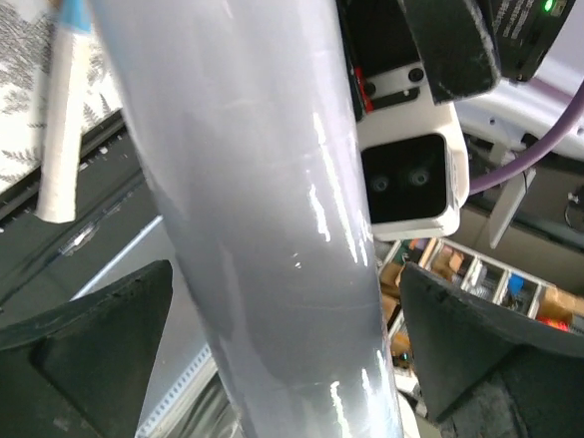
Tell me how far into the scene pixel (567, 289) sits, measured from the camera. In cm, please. 384.2 cm.
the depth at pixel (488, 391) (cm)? 8.1 cm.
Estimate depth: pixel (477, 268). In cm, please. 371.1 cm.
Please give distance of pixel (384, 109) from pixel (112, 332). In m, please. 0.139 m.
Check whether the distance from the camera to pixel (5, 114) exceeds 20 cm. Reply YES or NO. YES.
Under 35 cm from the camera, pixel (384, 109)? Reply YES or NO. YES.
